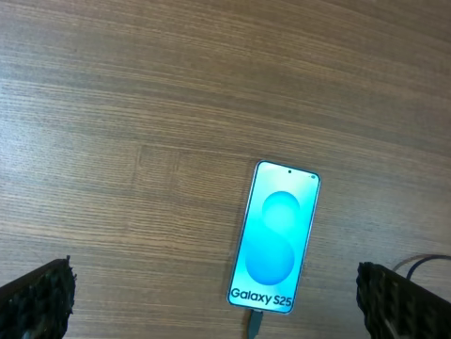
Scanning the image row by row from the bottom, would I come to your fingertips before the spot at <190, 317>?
no
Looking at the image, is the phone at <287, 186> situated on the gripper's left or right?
right
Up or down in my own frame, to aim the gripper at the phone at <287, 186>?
down
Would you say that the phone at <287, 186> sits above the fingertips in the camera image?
yes
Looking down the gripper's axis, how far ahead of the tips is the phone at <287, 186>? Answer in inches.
around 7.9 in
